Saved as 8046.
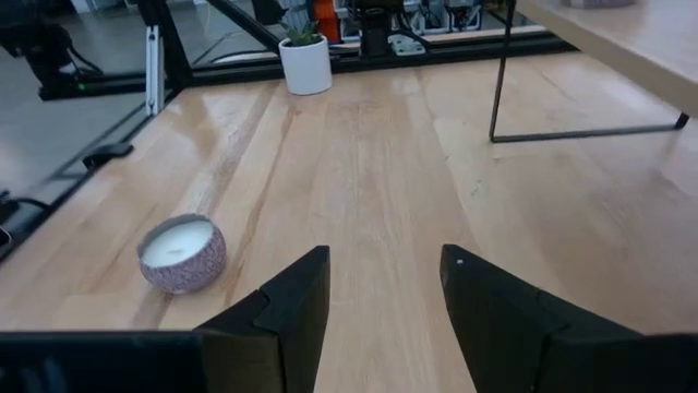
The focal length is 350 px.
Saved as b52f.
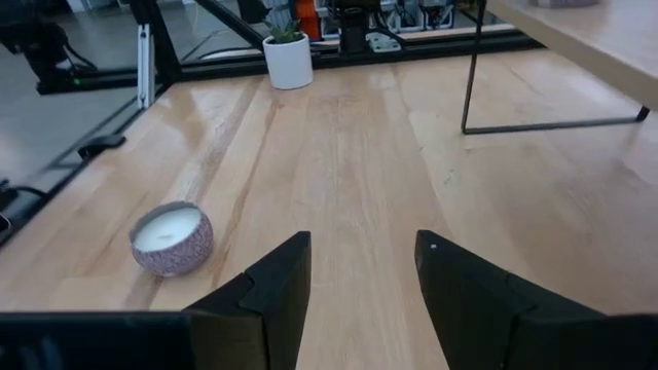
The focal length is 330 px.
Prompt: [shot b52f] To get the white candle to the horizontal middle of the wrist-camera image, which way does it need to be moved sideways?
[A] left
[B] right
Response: B

